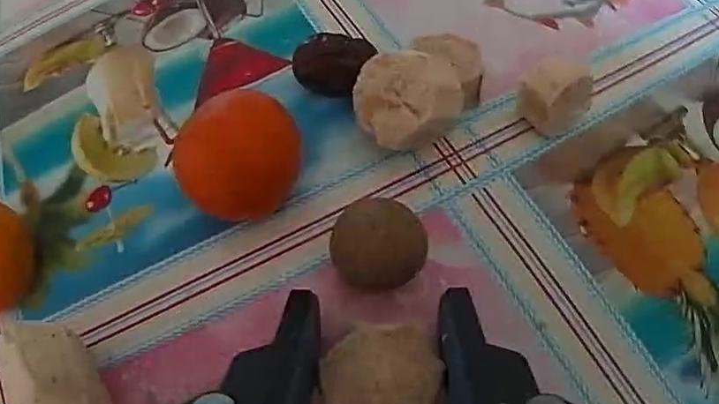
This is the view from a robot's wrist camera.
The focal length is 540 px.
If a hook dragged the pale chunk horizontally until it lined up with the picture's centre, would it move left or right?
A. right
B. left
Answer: A
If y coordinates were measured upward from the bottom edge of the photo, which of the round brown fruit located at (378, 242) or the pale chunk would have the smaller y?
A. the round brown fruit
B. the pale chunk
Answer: B
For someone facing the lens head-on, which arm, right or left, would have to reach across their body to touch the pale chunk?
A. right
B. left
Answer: B
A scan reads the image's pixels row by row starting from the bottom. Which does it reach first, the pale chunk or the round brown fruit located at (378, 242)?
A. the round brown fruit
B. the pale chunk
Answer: B
